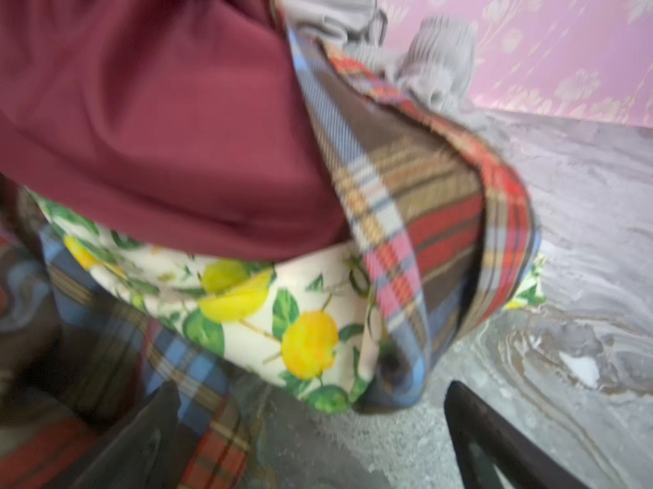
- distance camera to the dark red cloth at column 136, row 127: 0.10 m
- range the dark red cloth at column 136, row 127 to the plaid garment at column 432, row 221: 0.11 m
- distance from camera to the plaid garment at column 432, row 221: 0.09 m
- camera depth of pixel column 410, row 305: 0.08 m
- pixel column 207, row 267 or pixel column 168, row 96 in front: pixel column 168, row 96
